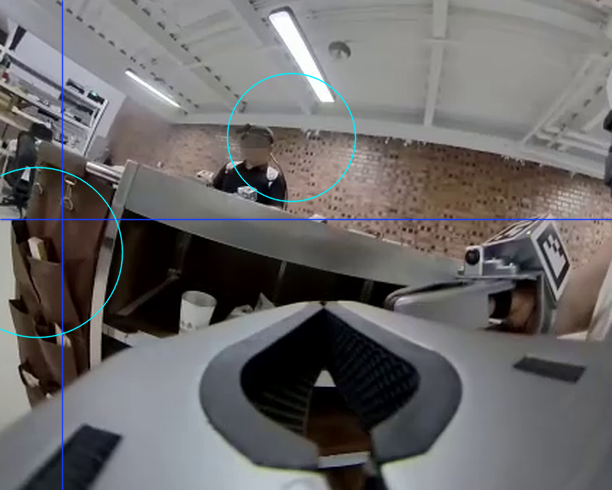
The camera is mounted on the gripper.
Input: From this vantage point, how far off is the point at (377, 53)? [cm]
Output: 146.1 cm
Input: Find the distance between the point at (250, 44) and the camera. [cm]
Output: 171.5 cm
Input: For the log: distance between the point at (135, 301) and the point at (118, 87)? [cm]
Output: 453.4 cm
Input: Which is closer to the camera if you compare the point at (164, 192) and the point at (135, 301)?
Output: the point at (164, 192)
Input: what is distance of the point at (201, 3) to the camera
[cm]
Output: 118.1 cm
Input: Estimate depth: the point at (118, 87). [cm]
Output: 250.6 cm
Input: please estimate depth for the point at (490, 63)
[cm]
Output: 106.8 cm
